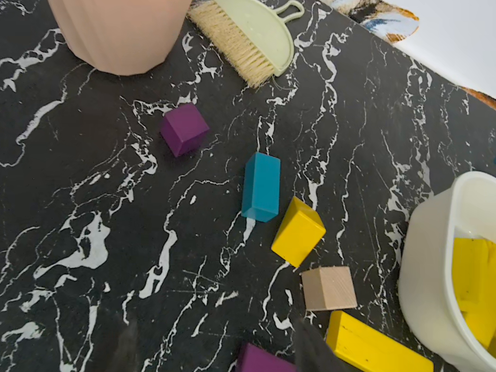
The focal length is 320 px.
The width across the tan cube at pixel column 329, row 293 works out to 3.8 centimetres.
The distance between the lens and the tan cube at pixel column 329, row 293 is 24.6 centimetres.
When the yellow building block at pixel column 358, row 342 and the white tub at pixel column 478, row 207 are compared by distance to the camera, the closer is the yellow building block.
